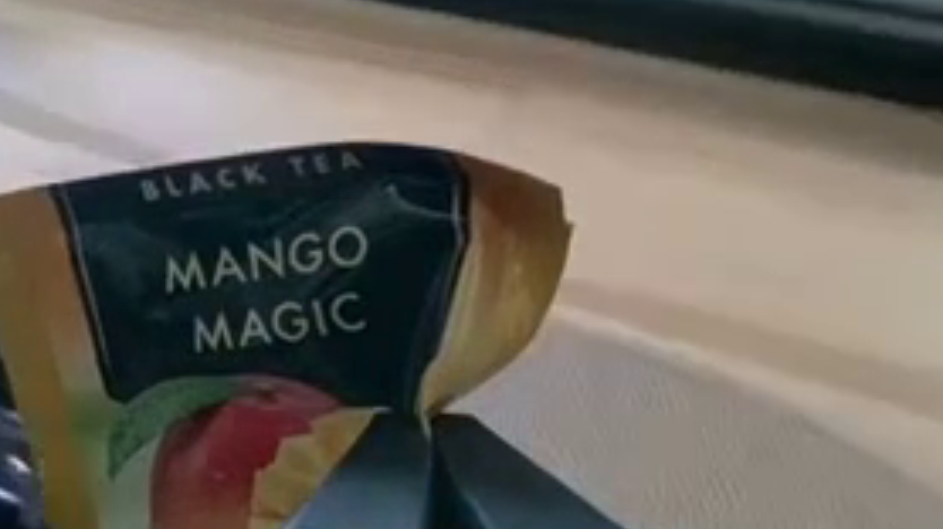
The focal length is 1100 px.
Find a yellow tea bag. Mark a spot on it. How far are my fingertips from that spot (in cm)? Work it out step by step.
Where the fingertips would meet: pixel (446, 453), depth ≈ 10.9 cm
Yellow tea bag: pixel (242, 300), depth ≈ 11.3 cm
Forward = object depth - fingertip depth = 11.3 - 10.9 = 0.4 cm
Right of the fingertips ≈ -2.1 cm
Down from the fingertips ≈ -1.5 cm
Straight-line distance = √(forward² + right² + down²) = √(0.4² + (-2.1)² + (-1.5)²) = 2.6 cm
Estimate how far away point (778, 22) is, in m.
0.286
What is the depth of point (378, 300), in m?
0.111
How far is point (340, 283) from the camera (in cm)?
11.1
